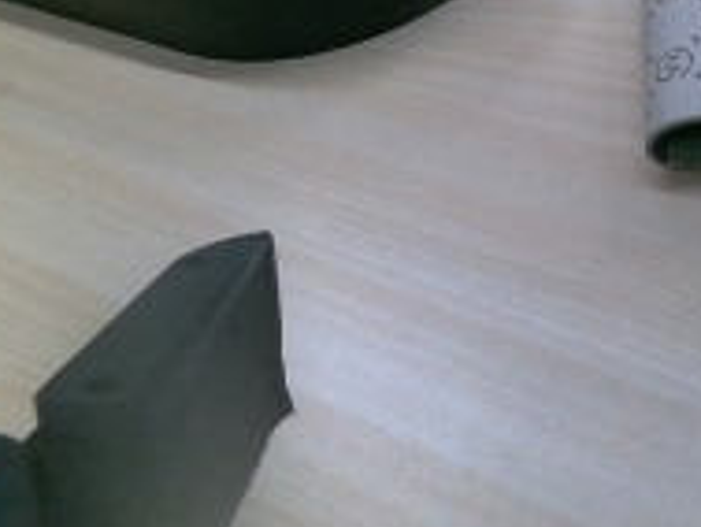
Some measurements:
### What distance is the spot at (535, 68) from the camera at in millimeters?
200

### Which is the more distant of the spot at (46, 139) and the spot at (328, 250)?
spot at (46, 139)

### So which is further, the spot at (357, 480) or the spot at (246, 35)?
spot at (246, 35)

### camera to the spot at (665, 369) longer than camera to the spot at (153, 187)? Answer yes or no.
No

